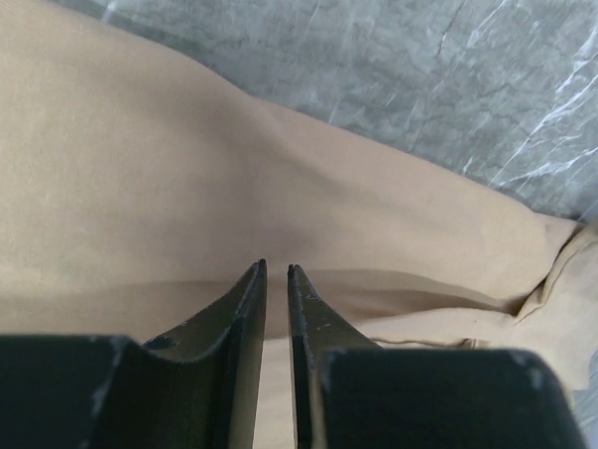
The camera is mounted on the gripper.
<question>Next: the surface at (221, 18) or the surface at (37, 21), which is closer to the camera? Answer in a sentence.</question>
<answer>The nearer to the camera, of the surface at (221, 18) and the surface at (37, 21), is the surface at (37, 21).</answer>
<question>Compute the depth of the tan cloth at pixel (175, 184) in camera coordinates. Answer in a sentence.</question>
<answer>As far as I can tell, the tan cloth at pixel (175, 184) is 0.140 meters from the camera.</answer>
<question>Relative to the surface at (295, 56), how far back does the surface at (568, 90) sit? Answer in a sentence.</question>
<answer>Depth-wise, the surface at (568, 90) exceeds the surface at (295, 56) by 0.071 meters.</answer>
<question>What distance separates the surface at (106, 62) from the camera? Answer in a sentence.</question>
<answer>The z-distance from the camera to the surface at (106, 62) is 0.111 meters.</answer>
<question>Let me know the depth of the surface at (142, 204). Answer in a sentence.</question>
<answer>From the lens, the surface at (142, 204) is about 0.138 meters away.</answer>
